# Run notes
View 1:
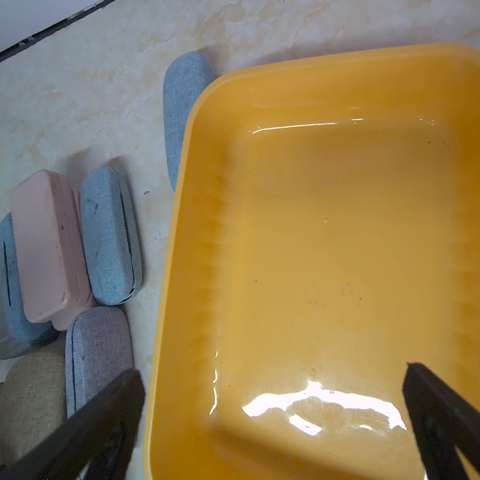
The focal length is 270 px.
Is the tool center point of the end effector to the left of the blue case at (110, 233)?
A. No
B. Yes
A
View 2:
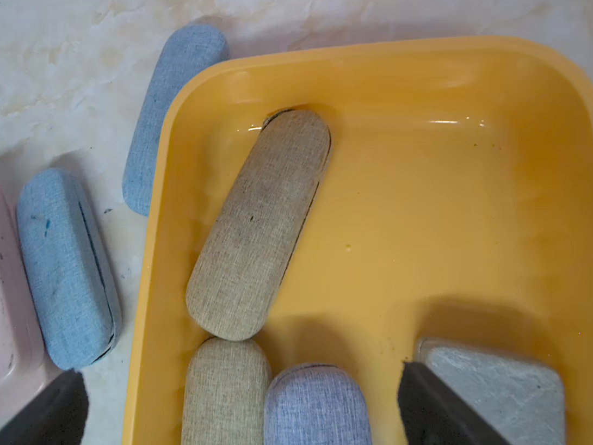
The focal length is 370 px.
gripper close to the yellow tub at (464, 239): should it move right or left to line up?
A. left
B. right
B
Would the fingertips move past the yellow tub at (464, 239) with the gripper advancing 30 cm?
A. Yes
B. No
A
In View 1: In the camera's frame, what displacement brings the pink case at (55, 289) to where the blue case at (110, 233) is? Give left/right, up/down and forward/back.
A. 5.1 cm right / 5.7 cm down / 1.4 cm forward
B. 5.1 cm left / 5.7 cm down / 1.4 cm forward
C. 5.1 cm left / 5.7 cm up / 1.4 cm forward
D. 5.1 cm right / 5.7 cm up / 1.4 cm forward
D
